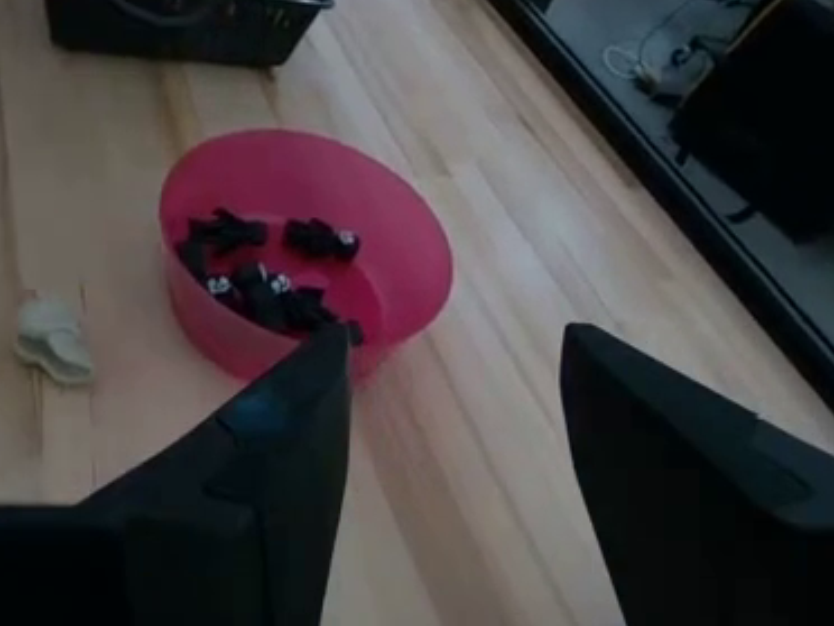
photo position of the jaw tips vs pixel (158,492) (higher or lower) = Higher
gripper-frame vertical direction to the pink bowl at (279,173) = Down
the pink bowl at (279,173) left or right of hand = Left
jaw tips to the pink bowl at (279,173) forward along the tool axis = 22.5 cm
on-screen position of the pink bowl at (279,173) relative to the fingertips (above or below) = Above
